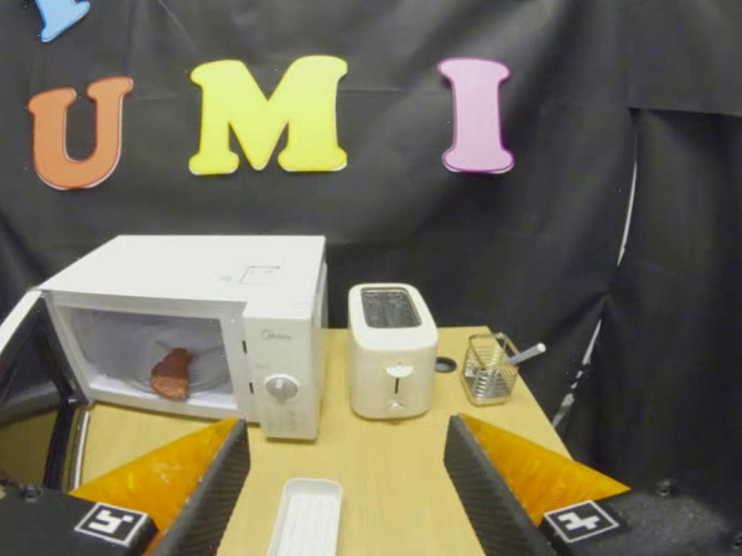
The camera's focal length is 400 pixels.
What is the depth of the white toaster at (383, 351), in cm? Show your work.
Physical size ≈ 12.0 cm
Opposite edges: (349, 351), (436, 351)
Apparent size = 436 - 349 = 87 px
Depth = focal length × physical size / apparent size = 400 × 12.0 / 87 = 55.2 cm
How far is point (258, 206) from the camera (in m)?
0.90
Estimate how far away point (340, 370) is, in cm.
69.2
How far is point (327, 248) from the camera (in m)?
0.91
